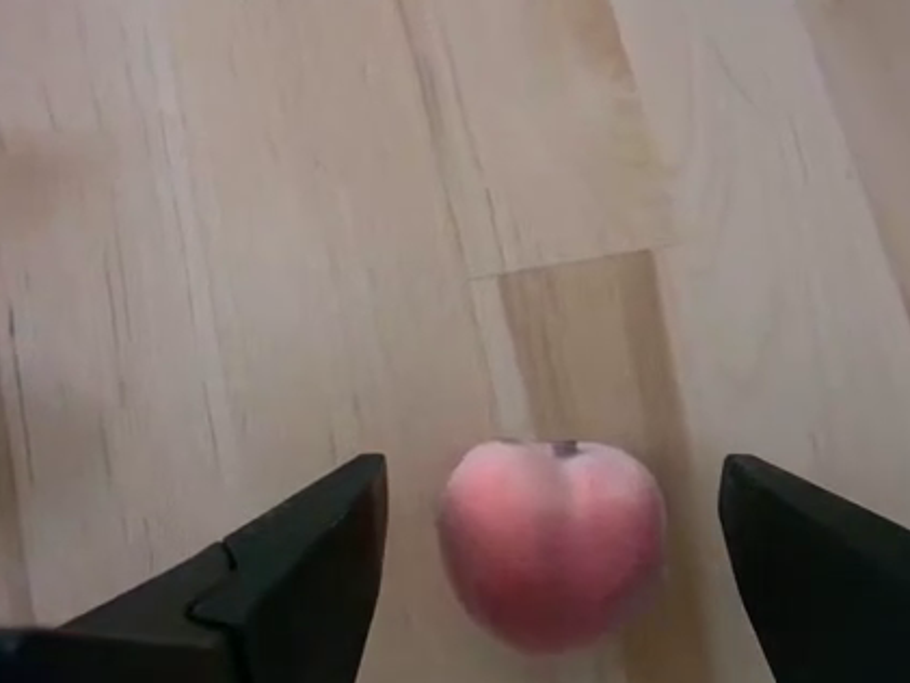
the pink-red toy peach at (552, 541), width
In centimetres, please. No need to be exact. Probably around 3 cm.
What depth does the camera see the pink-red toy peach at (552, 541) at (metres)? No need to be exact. About 0.10 m from the camera.
